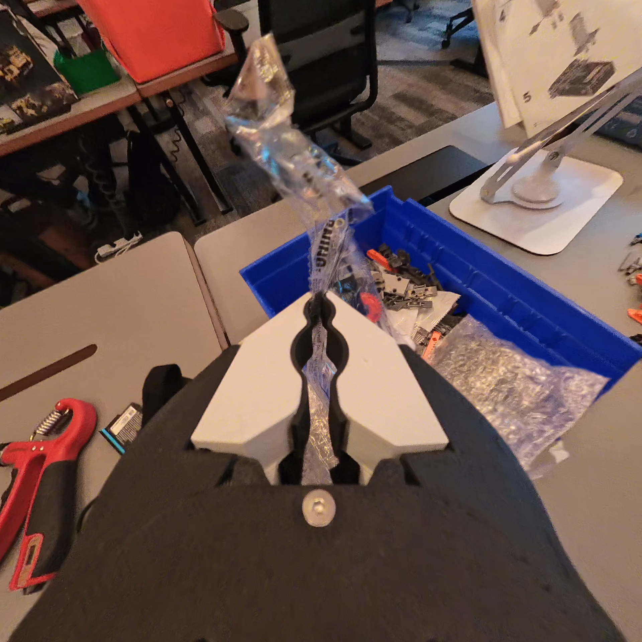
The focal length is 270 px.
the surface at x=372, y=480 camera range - 6 centimetres
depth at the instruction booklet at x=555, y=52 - 23 centimetres
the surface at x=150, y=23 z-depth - 98 centimetres
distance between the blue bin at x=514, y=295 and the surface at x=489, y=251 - 5 centimetres
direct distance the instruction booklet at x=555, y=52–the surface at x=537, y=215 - 22 centimetres
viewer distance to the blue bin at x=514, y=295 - 26 centimetres
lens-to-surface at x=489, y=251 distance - 26 centimetres
